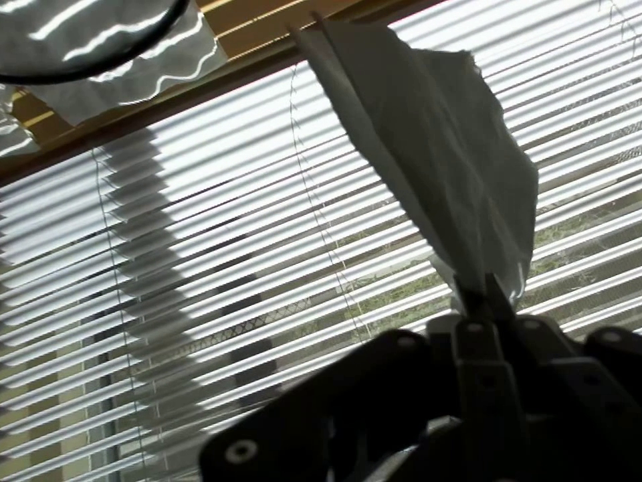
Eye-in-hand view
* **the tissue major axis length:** 99 millimetres
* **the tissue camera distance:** 155 millimetres
